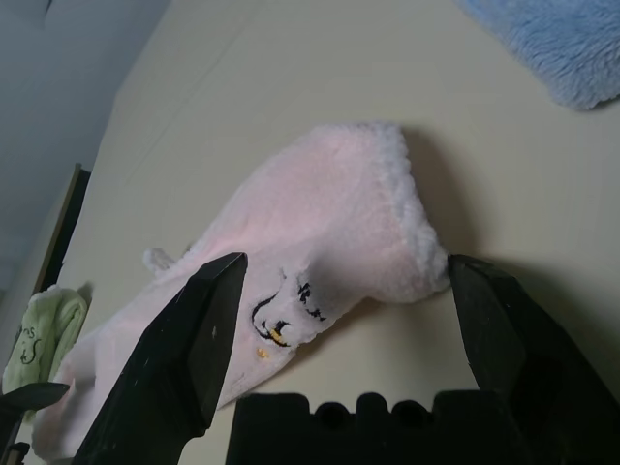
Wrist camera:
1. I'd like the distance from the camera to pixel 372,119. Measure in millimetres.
About 197 millimetres from the camera.
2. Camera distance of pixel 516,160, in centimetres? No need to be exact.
The depth is 13 centimetres.
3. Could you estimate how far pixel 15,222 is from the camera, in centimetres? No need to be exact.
Somewhere near 154 centimetres.
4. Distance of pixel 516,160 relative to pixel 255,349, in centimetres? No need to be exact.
13 centimetres
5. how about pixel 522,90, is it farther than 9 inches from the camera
nope
